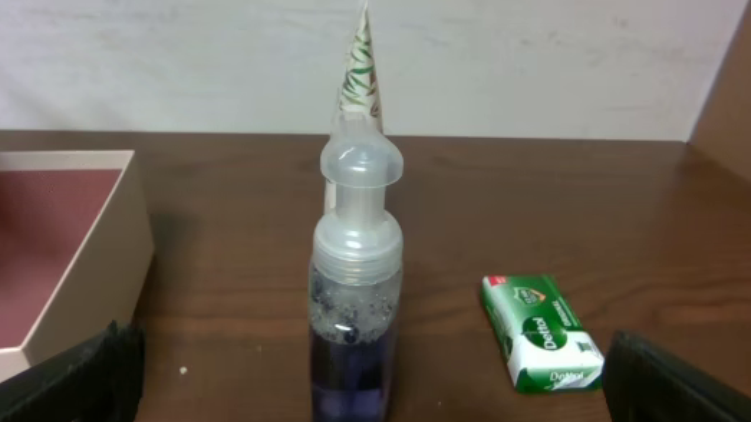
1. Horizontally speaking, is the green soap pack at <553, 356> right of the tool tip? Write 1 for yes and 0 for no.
1
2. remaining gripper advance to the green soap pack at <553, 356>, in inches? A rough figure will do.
6 in.
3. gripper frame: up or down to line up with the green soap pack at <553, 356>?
Down.
